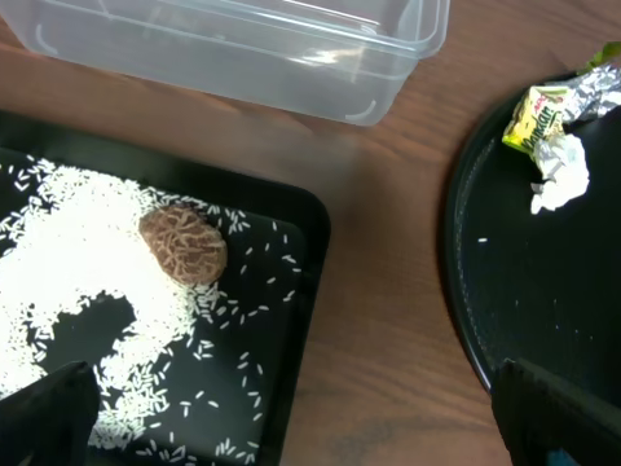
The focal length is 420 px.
From point (501, 409) to the yellow wrapper @ (532, 119) it is 0.298 meters.
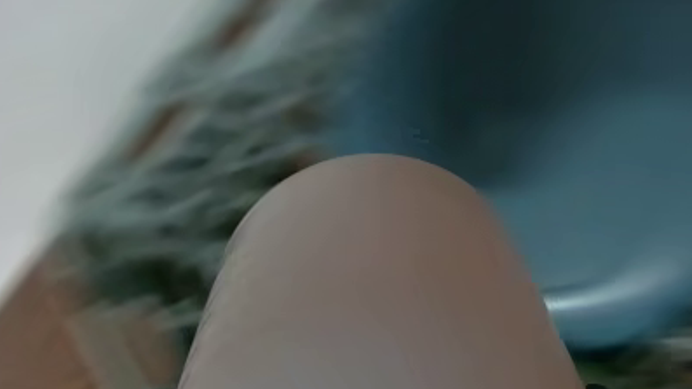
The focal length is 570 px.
From point (433, 292) to point (497, 276) it is 0.016 meters.
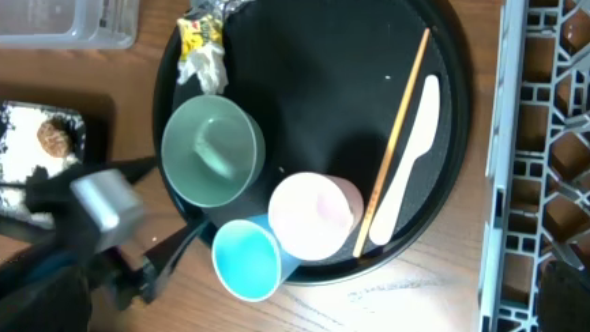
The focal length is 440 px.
From point (143, 14) to point (87, 70) it is 0.117 meters.
